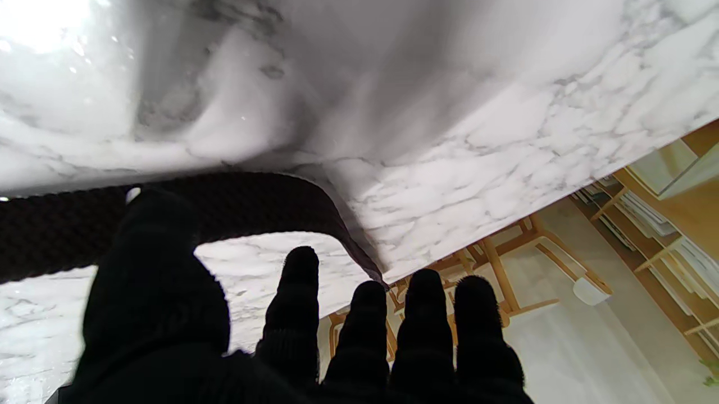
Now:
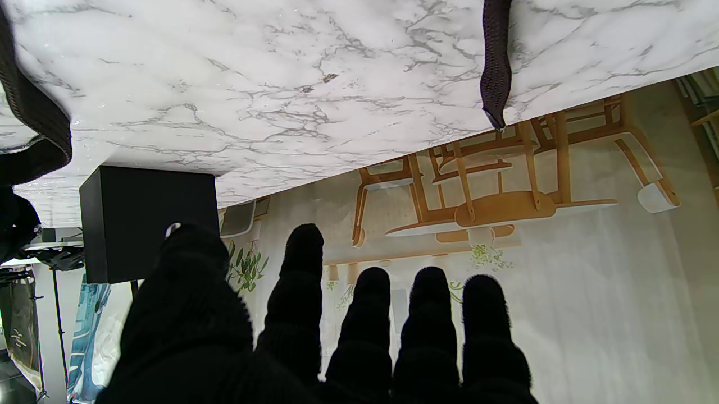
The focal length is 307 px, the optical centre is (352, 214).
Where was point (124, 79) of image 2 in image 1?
[65, 340]
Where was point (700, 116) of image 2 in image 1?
[595, 211]
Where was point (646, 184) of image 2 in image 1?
[576, 279]
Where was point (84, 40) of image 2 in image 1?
[26, 334]
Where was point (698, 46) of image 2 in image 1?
[524, 200]
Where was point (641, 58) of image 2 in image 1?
[487, 216]
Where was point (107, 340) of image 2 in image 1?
out of view
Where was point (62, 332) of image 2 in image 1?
out of view
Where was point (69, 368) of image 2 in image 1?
out of view
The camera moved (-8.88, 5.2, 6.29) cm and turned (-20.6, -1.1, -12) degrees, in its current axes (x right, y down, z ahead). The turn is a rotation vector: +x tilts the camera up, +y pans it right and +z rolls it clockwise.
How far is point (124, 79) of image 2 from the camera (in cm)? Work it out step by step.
Same point in image 1: (65, 340)
Lens distortion: small
Without the rotation = (65, 340) rotated by (20.6, 1.1, 12) degrees = (80, 166)
Parallax in y = 166 - 79 = 87 px
Pixels from centre = 166 - 214 = -48 px
Depth = (focal length × move down - pixels from centre × move ahead) / parallax = (307 × 5.2 - (-48) × 6.29) / 87 = (1596.4 - (-301.92)) / 87 = 1898.32 / 87 = 21.8 cm
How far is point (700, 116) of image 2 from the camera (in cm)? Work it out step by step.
Same point in image 1: (595, 211)
Lens distortion: too large to triangulate
Depth ≈ 50.6 cm
